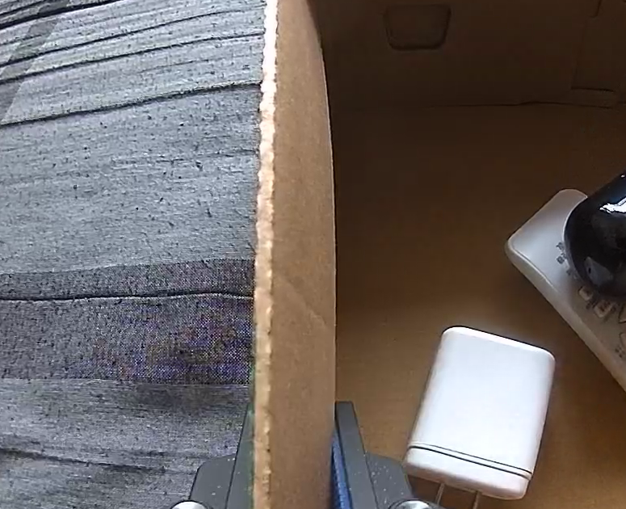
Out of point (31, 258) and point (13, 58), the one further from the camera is point (13, 58).
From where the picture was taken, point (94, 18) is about 32.3 centimetres away.
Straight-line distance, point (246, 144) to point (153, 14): 15.9 centimetres.
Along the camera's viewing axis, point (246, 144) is 24.4 centimetres out.
